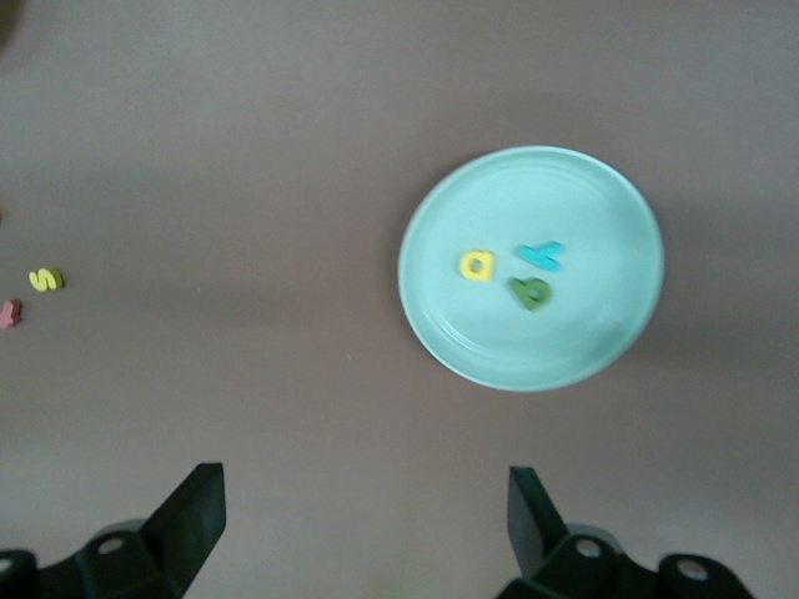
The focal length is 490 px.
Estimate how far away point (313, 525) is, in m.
0.523
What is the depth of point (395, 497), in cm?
49.6
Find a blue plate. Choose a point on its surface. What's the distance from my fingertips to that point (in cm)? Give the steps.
Where the fingertips would meet: pixel (370, 477), depth ~ 16.4 cm
Blue plate: pixel (531, 255), depth ~ 38.2 cm
Ahead = object depth - fingertip depth = 38.2 - 16.4 = 21.8 cm
Right of the fingertips ~ 11.2 cm
Down from the fingertips ~ -9.6 cm
Straight-line distance = sqrt(ahead**2 + right**2 + down**2) = sqrt(21.8**2 + 11.2**2 + (-9.6)**2) = 26.3 cm
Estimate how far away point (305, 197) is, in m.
0.394
